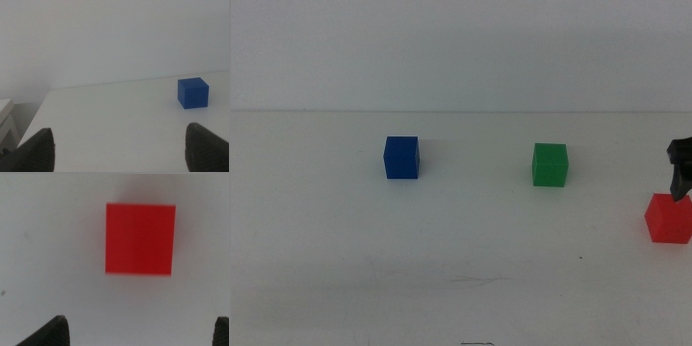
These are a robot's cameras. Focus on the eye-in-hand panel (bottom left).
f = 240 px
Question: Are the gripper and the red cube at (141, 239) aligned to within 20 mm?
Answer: Nope.

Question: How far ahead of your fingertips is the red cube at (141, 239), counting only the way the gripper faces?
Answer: 6.9 cm.

